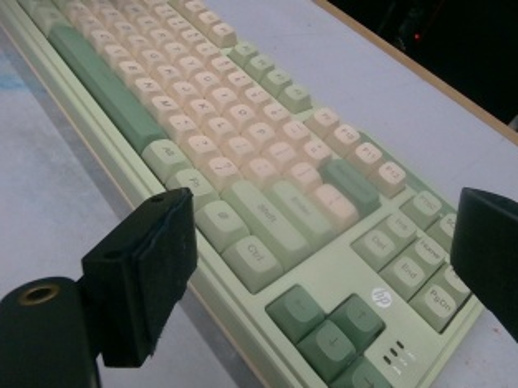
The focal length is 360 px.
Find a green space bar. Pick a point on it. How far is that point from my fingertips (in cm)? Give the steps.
Where the fingertips would meet: at (323, 226), depth ~ 11.2 cm
Green space bar: at (139, 128), depth ~ 18.5 cm
Forward = object depth - fingertip depth = 18.5 - 11.2 = 7.3 cm
Right of the fingertips ~ -8.9 cm
Down from the fingertips ~ -4.5 cm
Straight-line distance = sqrt(forward**2 + right**2 + down**2) = sqrt(7.3**2 + (-8.9)**2 + (-4.5)**2) = 12.4 cm
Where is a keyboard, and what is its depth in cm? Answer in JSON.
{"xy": [343, 307], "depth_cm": 15.3}
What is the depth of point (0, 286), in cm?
14.1
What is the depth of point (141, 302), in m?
0.071
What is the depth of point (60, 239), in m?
0.161
